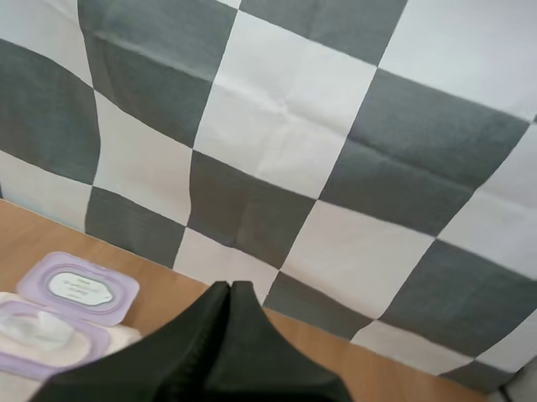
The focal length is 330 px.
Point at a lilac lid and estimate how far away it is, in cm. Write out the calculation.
Location: (90, 292)
Endpoints: (29, 270), (130, 307)
Apparent span = √((130 − 29)² + (307 − 270)²) = 108 px
Actual span ≈ 11.5 cm
Distance = focal length × actual span / apparent span = 330 × 11.5 / 108 = 35.1 cm
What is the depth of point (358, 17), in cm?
32.5
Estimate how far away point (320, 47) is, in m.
0.337
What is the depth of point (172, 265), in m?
0.530
